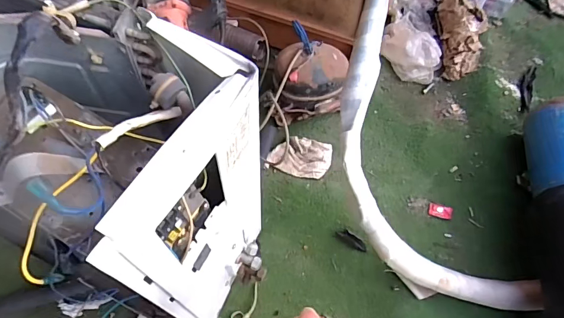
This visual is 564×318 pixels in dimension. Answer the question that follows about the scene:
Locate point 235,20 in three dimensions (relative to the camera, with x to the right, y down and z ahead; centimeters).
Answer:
(-13.6, -40.4, 111.0)

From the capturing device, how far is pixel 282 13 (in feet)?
3.339

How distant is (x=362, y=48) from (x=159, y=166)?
17.60 inches

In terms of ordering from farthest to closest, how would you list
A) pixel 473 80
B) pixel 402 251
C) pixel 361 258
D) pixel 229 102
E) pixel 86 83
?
pixel 473 80 > pixel 361 258 > pixel 402 251 > pixel 86 83 > pixel 229 102

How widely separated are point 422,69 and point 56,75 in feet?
2.980

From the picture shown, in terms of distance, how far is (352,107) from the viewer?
2.101 feet

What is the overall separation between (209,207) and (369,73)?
1.180 ft

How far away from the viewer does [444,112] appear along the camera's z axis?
1.047 metres

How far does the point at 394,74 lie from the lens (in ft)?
3.600

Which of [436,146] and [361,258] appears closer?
[361,258]

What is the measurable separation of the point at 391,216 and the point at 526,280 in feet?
0.913

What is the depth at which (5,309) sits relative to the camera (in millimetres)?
709

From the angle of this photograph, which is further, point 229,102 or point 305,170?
point 305,170

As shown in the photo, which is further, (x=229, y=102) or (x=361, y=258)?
(x=361, y=258)

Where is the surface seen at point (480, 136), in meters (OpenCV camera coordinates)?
(0.520, -0.060, 0.998)

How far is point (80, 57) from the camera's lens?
0.409 metres

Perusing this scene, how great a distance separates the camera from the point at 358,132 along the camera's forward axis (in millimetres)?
647

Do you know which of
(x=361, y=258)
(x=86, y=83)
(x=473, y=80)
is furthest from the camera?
(x=473, y=80)

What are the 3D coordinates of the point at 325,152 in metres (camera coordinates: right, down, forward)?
(0.105, -0.016, 0.914)

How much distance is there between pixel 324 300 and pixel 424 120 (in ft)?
1.810

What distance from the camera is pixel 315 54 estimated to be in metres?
0.853

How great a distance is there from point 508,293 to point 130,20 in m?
0.781

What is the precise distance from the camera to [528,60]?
117.7cm
